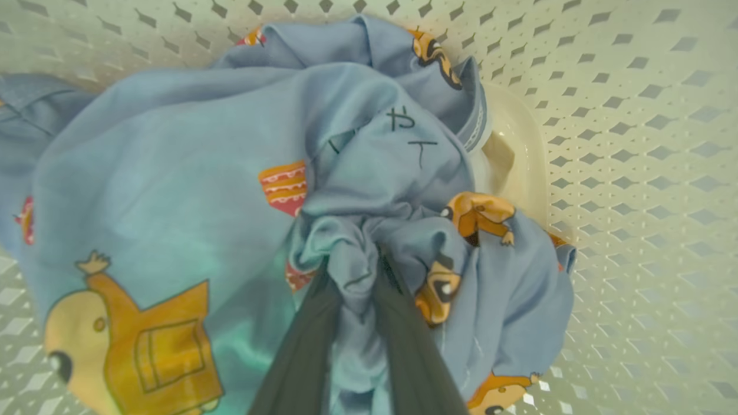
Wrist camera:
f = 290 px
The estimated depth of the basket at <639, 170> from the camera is 0.107 m.
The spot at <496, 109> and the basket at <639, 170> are 0.060 m apart.
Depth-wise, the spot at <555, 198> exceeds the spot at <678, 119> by 0.051 m.
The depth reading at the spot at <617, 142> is 0.109 m.
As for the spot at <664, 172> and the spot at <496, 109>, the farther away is the spot at <496, 109>.
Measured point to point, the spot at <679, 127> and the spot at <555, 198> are 0.055 m apart.
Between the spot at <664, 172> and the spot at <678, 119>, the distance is 0.020 m.
